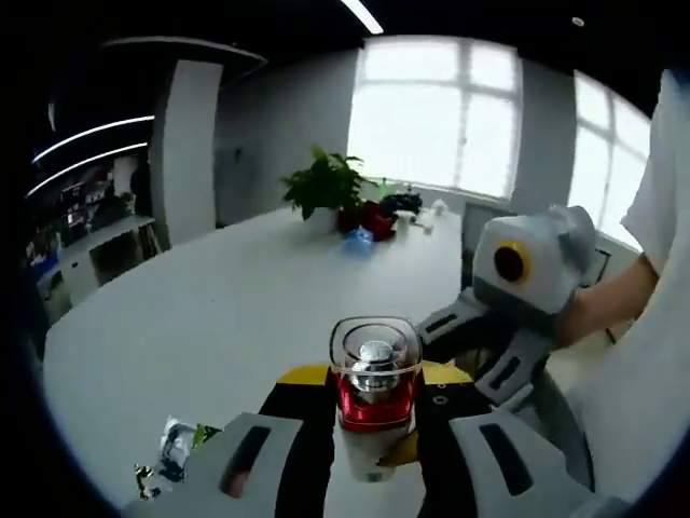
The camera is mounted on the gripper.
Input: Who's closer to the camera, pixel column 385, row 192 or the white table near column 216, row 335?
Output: white table near column 216, row 335
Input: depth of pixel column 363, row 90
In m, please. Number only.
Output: 1.87
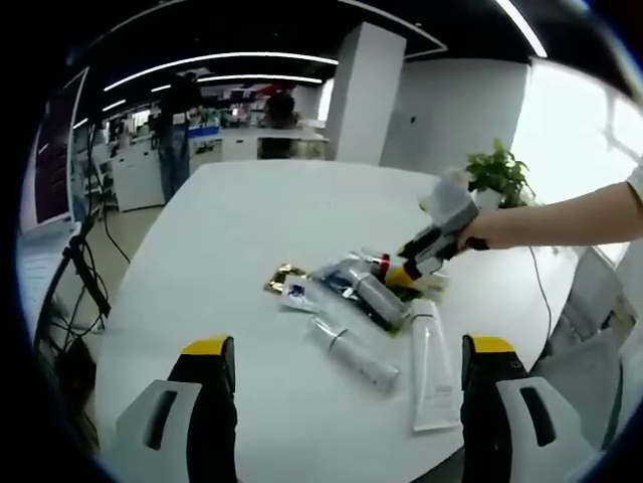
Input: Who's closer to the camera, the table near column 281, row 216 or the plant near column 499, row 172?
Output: table
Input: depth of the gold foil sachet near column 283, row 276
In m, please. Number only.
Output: 0.32
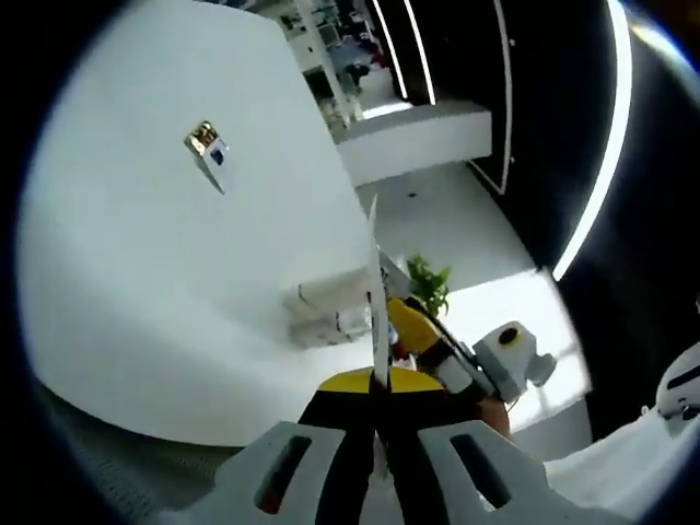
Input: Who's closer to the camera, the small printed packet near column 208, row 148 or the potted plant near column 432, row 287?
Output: small printed packet
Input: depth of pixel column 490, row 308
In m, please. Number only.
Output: 2.31
